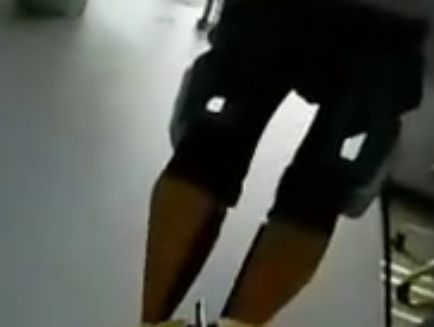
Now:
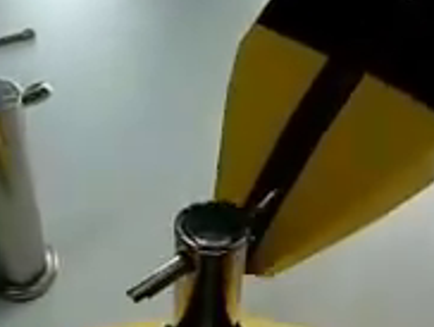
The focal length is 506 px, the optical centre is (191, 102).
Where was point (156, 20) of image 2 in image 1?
out of view
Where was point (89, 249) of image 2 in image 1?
out of view
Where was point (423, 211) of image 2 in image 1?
out of view
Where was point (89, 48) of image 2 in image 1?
out of view
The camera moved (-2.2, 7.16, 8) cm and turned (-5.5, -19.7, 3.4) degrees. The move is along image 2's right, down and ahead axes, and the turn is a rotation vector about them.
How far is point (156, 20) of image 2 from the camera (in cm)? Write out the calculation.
Same point in image 1: out of view, so can't triangulate
Estimated depth ≈ 33.7 cm
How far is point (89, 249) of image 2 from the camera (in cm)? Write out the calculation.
Same point in image 1: out of view, so can't triangulate
Estimated depth ≈ 16.0 cm
